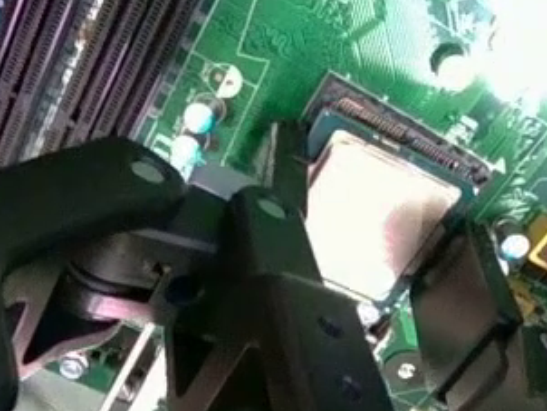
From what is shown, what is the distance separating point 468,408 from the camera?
0.119 metres

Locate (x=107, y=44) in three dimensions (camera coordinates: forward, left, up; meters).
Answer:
(0.147, 0.033, 0.032)

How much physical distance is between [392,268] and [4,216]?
94 mm

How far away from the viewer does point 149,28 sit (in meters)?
0.146

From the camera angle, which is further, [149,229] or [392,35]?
[392,35]

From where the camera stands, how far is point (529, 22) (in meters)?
0.142

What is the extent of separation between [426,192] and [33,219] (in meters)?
0.088

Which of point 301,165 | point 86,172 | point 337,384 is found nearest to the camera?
point 337,384

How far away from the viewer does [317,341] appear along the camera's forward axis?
3.33 inches

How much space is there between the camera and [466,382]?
0.124m

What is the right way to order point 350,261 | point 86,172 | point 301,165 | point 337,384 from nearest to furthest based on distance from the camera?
point 337,384 < point 86,172 < point 301,165 < point 350,261

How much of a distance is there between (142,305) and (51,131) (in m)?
0.059

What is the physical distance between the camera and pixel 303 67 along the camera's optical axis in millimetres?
149

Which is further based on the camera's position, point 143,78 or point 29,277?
point 143,78

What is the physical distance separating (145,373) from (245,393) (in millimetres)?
92

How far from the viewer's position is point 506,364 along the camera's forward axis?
115 millimetres

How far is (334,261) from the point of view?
6.28 inches

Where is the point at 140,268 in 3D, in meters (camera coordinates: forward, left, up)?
(0.109, 0.020, -0.010)

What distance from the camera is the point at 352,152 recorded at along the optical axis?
0.488 feet

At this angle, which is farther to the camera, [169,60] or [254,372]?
[169,60]

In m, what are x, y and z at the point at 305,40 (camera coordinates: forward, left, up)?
(0.147, -0.007, 0.033)

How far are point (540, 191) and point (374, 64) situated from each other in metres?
0.048
